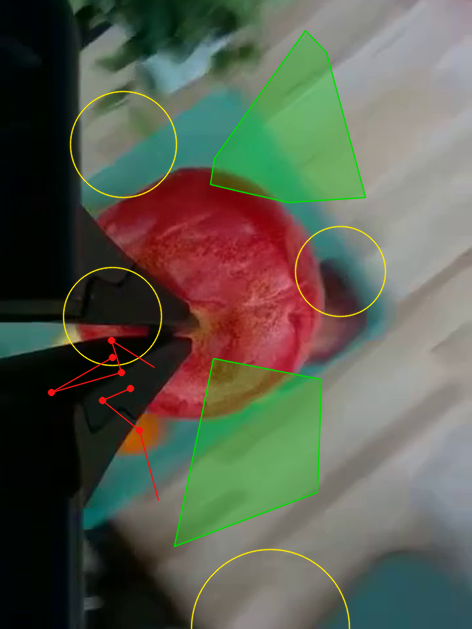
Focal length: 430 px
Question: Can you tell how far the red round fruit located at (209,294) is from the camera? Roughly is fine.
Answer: The camera is 11 centimetres from the red round fruit located at (209,294).

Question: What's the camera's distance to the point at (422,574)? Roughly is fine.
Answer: The point at (422,574) sits about 32 centimetres away.

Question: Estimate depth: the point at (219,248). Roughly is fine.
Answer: Looks like 11 centimetres.

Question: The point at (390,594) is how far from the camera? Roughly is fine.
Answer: Somewhere near 31 centimetres.

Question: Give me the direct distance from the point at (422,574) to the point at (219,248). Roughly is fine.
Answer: approx 33 centimetres

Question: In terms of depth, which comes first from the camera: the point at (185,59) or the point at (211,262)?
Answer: Should be the point at (211,262).

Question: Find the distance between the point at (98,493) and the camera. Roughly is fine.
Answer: Somewhere near 34 centimetres.

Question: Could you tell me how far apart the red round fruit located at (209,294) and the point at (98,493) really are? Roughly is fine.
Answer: Somewhere around 29 centimetres.

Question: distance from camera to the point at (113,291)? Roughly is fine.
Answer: It's about 7 centimetres away.

